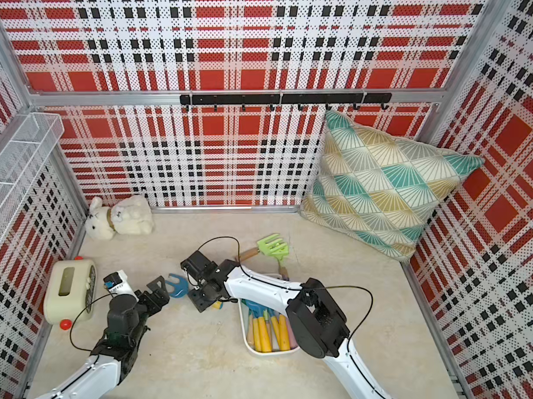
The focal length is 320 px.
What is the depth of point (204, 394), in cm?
81.7
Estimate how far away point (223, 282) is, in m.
0.71
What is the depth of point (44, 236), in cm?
101.9
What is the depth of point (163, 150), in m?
1.09
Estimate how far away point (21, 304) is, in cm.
89.9
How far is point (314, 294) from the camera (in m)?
0.60
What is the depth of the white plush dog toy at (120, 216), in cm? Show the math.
True size: about 12.6 cm
Edge pixels: (119, 198), (120, 234)
Size in pixels = sqrt((120 - 119)^2 + (234 - 198)^2) = 36 px
Distance = focal length * true size / size in pixels = 320 * 12.6 / 36 = 112.0 cm
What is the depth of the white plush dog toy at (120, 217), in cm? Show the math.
True size: about 23.3 cm
Edge pixels: (85, 218), (154, 216)
Size in pixels = sqrt((154 - 85)^2 + (218 - 216)^2) = 69 px
Distance = focal length * true size / size in pixels = 320 * 23.3 / 69 = 108.1 cm
